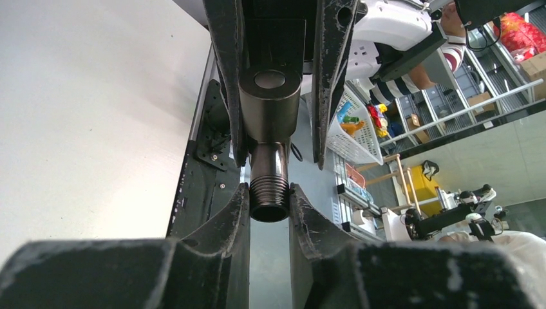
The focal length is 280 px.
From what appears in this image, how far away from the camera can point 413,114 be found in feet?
13.482

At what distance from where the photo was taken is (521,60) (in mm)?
3331

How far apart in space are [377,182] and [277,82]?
375.4 centimetres

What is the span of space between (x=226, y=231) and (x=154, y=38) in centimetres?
53.7

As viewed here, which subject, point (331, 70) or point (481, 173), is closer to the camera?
point (331, 70)

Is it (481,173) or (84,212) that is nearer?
(84,212)

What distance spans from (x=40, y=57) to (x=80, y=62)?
44 millimetres

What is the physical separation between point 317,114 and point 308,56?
7.0cm

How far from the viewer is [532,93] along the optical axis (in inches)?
130.01

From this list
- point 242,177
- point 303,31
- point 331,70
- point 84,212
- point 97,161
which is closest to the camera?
point 331,70

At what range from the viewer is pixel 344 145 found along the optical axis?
0.861 metres

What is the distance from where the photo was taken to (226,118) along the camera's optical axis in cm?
50.3

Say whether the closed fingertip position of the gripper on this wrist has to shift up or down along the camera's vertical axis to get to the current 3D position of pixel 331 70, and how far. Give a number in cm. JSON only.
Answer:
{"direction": "up", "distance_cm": 6.3}

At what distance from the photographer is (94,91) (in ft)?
1.283

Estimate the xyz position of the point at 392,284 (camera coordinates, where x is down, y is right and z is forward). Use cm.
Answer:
(1.5, 1.3, 3.1)

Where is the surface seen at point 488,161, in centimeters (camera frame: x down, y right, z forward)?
(8.6, 289.8, 371.0)

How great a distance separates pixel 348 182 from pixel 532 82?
377.0cm

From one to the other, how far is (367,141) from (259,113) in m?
0.962

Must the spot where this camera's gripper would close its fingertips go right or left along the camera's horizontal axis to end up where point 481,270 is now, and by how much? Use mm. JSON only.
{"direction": "right", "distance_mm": 26}

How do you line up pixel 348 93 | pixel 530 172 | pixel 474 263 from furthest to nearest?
pixel 530 172 → pixel 348 93 → pixel 474 263

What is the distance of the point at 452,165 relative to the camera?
3.951 metres

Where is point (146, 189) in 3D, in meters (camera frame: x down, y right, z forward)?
(0.049, -0.184, 0.396)

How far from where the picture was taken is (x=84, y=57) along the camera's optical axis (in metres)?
0.397

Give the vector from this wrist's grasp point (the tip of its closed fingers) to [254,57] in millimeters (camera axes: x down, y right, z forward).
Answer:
(-85, -12, 40)

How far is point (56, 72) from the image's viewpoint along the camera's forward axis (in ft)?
1.187

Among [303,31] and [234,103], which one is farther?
[303,31]

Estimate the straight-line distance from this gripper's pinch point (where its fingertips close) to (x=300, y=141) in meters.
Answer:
0.652
